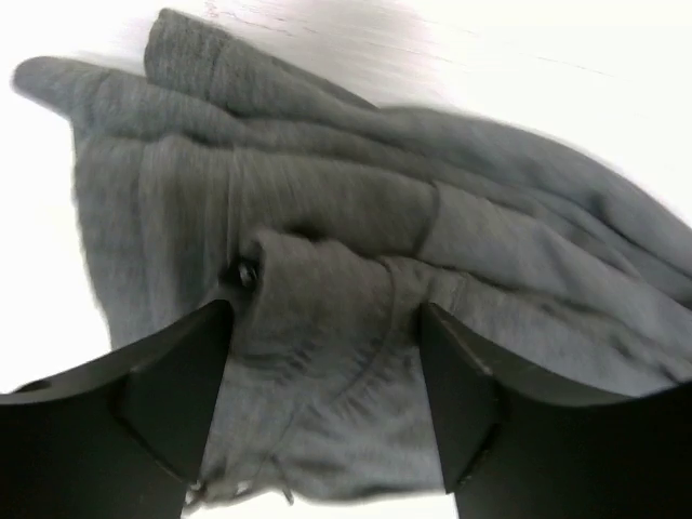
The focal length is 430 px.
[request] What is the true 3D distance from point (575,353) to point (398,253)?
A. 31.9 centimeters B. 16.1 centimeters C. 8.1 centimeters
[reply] C. 8.1 centimeters
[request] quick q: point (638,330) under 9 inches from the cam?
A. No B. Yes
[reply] B. Yes
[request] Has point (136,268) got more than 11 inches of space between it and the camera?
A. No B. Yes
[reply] A. No
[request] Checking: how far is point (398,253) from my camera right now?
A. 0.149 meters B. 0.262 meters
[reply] A. 0.149 meters
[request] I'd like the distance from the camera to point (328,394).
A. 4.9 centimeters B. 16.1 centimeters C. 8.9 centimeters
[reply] B. 16.1 centimeters
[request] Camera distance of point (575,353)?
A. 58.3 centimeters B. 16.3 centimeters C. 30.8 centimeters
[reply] B. 16.3 centimeters
